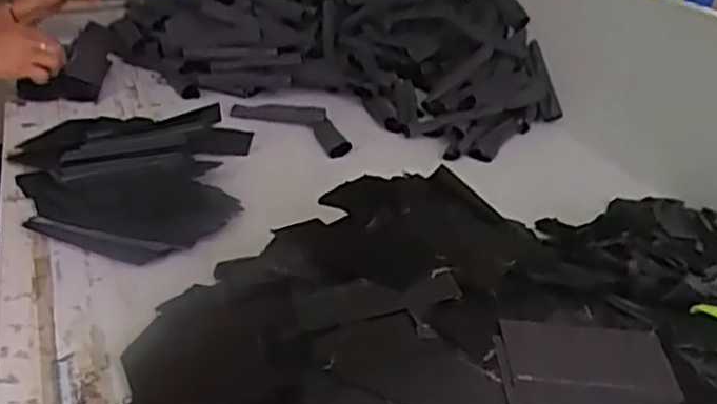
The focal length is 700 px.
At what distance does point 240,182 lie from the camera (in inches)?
36.70

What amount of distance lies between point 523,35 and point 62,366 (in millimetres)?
1009

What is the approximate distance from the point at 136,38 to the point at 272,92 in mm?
339

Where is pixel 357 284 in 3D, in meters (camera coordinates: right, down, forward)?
(-0.001, 0.063, 0.535)

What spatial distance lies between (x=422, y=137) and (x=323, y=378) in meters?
0.719

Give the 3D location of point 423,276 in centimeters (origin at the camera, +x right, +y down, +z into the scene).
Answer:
(4.8, 5.5, 52.5)

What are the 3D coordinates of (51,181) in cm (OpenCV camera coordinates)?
(-37.6, -2.5, 83.9)

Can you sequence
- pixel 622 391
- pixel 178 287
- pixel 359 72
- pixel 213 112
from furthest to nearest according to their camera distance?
pixel 359 72
pixel 213 112
pixel 178 287
pixel 622 391

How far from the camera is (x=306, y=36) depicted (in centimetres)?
123.4

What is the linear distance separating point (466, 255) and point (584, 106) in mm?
839

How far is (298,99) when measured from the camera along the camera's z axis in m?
1.270

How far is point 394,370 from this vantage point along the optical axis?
17.85 inches

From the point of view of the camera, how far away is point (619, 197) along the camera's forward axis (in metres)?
1.008

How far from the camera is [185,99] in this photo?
1.206 metres

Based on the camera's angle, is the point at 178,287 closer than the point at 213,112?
Yes

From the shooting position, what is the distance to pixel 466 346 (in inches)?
18.44

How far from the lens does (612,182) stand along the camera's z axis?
3.338ft

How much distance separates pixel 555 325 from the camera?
0.503 m

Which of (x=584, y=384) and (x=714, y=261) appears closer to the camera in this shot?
(x=584, y=384)

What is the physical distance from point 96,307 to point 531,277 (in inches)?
16.14

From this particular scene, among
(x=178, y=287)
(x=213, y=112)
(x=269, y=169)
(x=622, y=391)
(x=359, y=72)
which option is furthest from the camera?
(x=359, y=72)

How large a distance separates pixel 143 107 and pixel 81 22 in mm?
627

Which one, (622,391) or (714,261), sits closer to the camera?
(622,391)
